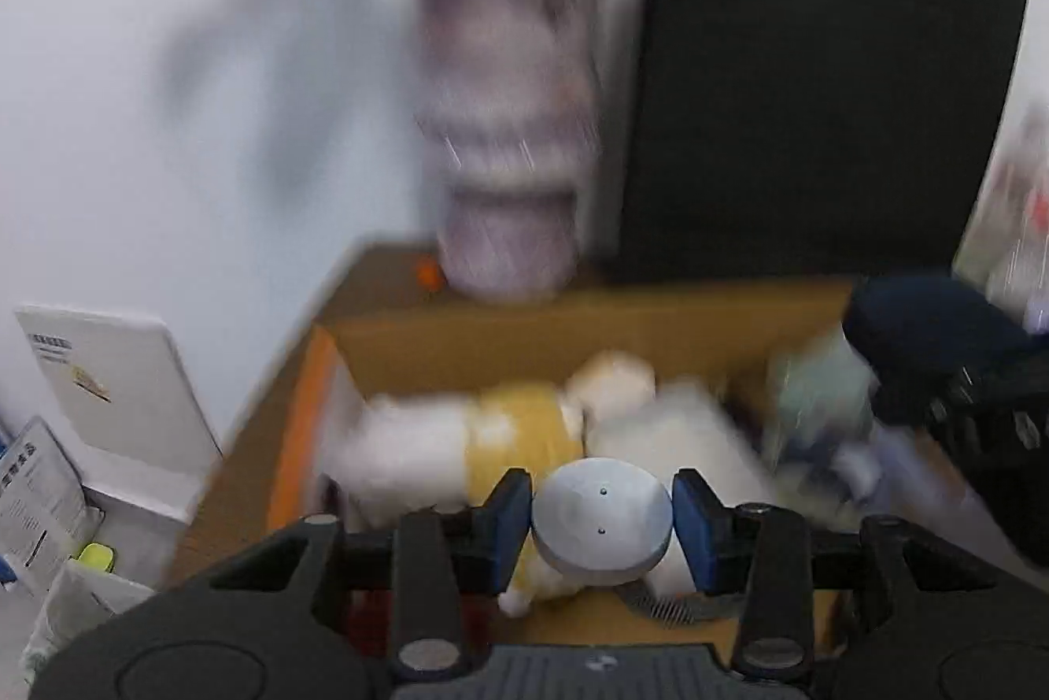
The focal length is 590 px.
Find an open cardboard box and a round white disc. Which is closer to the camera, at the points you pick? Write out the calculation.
Open cardboard box: at (535, 327), depth ~ 30.9 cm
Round white disc: at (602, 520), depth ~ 13.4 cm
Compare the depths: 13.4 < 30.9
Answer: round white disc
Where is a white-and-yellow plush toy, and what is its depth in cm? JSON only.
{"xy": [504, 434], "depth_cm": 24.9}
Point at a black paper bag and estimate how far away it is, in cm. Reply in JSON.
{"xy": [810, 111], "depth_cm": 33.1}
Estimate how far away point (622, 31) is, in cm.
39.7
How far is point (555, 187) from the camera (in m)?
0.368
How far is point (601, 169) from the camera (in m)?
0.466
